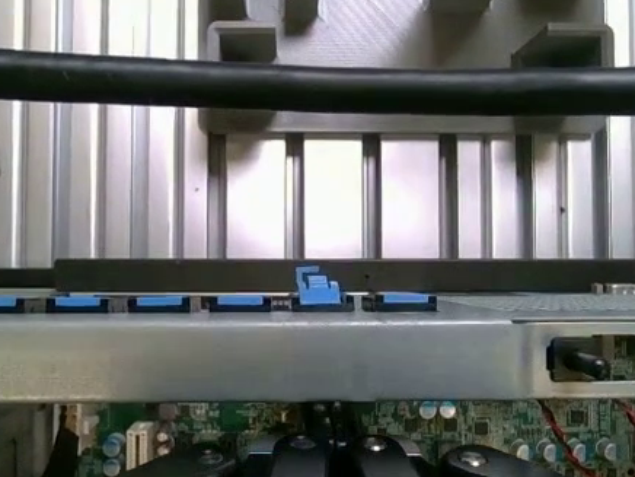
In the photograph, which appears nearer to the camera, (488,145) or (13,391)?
(13,391)

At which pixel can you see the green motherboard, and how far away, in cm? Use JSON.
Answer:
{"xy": [472, 422], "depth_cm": 27.3}

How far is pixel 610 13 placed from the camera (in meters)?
0.314

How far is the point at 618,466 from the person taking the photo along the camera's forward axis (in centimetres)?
27.6

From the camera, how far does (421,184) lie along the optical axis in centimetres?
30.0

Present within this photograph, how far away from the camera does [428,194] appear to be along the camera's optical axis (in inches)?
11.79

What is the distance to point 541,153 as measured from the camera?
12.05 inches

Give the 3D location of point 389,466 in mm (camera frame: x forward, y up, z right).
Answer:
(107, -43, 13)

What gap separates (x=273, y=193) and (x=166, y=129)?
0.208 feet

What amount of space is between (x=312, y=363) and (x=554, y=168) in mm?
234

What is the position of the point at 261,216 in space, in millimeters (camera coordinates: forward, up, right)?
(291, 11, -29)

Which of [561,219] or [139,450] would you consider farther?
[561,219]

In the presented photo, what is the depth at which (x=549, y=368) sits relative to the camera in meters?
0.124

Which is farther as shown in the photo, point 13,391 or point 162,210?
point 162,210

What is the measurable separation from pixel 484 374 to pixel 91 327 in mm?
82

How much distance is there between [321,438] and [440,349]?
3.2 cm

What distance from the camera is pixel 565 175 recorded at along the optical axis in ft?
1.005

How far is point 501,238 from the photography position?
0.301m
